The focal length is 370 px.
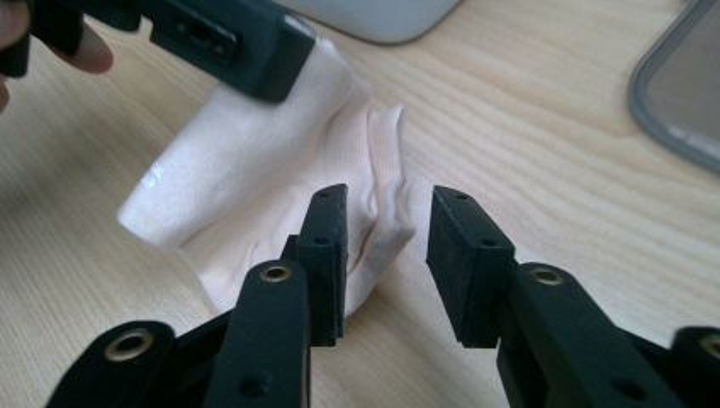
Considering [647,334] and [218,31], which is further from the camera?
[647,334]

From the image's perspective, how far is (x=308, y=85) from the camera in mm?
112

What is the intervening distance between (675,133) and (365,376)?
15.9 cm

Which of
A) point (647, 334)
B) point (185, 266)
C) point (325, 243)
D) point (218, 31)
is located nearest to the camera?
point (325, 243)

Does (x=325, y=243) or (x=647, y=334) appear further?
(x=647, y=334)

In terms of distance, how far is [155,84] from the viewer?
0.203 metres

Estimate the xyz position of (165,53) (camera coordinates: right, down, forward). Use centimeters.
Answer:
(-11.4, -9.0, 21.7)

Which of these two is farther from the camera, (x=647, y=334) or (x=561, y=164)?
(x=561, y=164)

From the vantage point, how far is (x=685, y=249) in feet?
0.432

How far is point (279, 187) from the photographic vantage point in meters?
0.122

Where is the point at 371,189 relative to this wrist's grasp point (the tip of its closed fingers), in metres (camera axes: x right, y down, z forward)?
(-0.005, -0.013, 0.007)

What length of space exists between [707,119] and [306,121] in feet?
0.556

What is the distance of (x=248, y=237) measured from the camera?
0.121 m

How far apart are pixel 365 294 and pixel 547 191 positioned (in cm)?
8.5

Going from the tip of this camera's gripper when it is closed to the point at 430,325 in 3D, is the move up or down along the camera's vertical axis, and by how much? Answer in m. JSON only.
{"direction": "down", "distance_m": 0.033}

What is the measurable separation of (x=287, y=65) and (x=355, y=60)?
0.340 feet

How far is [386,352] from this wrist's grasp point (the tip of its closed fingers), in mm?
43

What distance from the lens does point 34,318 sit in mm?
141

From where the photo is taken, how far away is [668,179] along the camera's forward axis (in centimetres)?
14.6

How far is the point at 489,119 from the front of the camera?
0.556 ft

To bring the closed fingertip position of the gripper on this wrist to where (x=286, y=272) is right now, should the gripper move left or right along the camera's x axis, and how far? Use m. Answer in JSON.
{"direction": "left", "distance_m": 0.022}

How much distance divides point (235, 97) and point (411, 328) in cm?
9.4

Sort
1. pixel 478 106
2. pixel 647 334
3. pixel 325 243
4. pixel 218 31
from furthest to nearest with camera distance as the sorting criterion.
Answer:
1. pixel 478 106
2. pixel 647 334
3. pixel 218 31
4. pixel 325 243

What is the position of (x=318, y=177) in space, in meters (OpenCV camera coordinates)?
(-0.013, -0.009, 0.120)

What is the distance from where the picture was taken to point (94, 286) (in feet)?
0.479

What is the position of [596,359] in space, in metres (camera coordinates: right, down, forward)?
(0.031, 0.020, 0.048)
